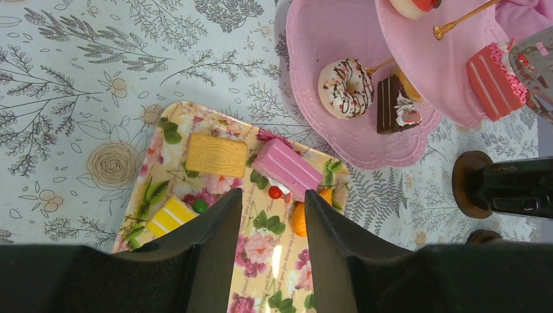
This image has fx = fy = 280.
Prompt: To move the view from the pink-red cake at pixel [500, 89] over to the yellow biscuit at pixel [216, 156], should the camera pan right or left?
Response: left

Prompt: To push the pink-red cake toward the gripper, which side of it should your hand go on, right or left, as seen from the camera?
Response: right

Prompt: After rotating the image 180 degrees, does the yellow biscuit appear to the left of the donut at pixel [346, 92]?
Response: no

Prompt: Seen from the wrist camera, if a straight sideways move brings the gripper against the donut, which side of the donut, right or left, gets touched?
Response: left

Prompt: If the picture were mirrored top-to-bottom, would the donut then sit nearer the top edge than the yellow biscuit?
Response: no

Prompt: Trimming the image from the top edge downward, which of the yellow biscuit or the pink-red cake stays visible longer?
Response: the yellow biscuit

